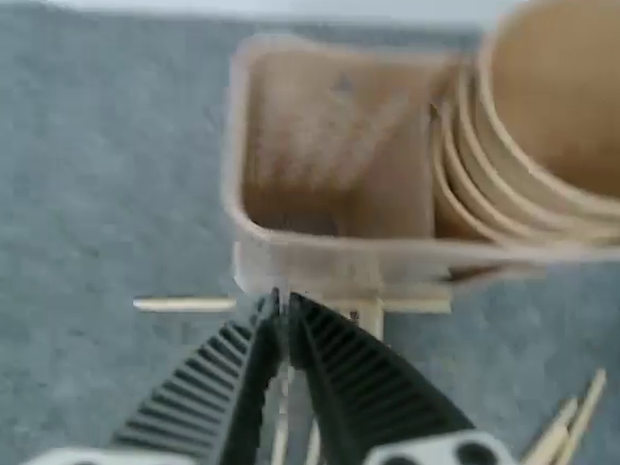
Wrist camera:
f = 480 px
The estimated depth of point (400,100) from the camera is 7.8 in.
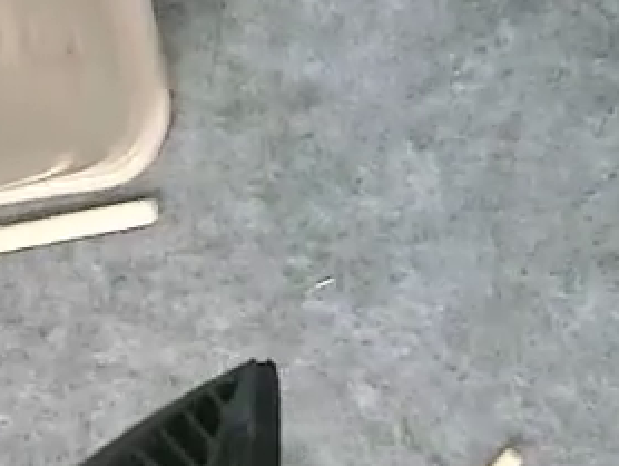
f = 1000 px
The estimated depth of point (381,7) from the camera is 8.4 in.
